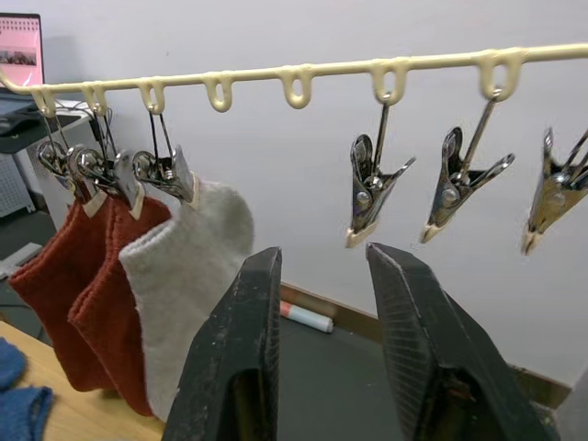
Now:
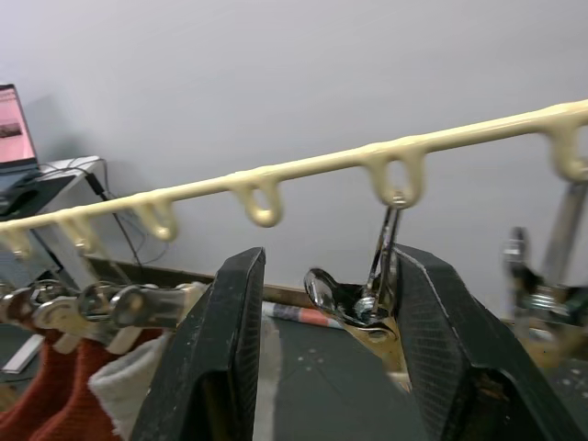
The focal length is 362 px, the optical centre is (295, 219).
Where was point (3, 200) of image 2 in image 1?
[3, 122]
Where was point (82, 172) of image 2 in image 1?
[87, 115]
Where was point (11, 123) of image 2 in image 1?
[29, 52]
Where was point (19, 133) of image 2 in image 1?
[34, 64]
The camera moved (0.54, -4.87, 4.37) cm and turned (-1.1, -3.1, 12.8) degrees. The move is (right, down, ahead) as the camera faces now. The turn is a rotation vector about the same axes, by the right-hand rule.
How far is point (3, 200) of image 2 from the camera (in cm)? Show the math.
Same point in image 1: (3, 122)
Lens distortion: small
Corrected for the turn = (3, 122) rotated by (1.1, 3.1, -12.8) degrees = (19, 181)
Disparity in y = 181 - 200 = -19 px
Pixels from centre = 181 - 219 = -38 px
Depth = (focal length × move down - pixels from centre × move ahead) / disparity = (362 × (-4.87) - (-38) × 4.37) / (-19) = (-1762.94 - (-166.06)) / (-19) = -1596.88 / (-19) = 84.0 cm
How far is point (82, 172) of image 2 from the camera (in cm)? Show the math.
Same point in image 1: (87, 115)
Lens distortion: small
Corrected for the turn = (87, 115) rotated by (1.1, 3.1, -12.8) degrees = (93, 156)
Disparity in y = 156 - 172 = -16 px
Pixels from centre = 156 - 219 = -63 px
Depth = (focal length × move down - pixels from centre × move ahead) / disparity = (362 × (-4.87) - (-63) × 4.37) / (-16) = (-1762.94 - (-275.31)) / (-16) = -1487.63 / (-16) = 93.0 cm
